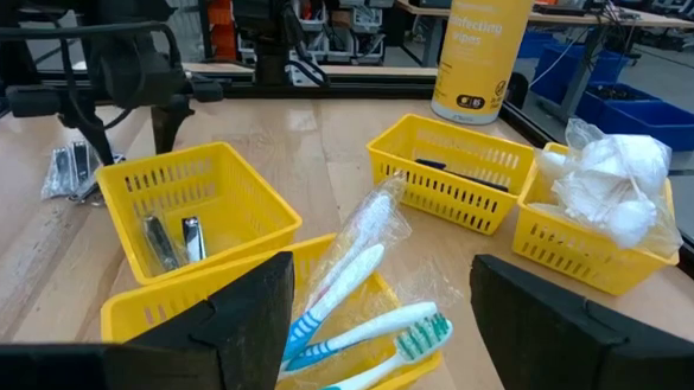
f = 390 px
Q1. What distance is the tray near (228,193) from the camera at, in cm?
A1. 36.4

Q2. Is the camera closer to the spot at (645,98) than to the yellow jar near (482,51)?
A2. no

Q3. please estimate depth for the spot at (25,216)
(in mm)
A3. 347

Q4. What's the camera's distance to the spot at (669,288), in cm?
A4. 33.0

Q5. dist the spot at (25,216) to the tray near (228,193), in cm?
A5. 18.6

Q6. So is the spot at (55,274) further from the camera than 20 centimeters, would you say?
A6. yes

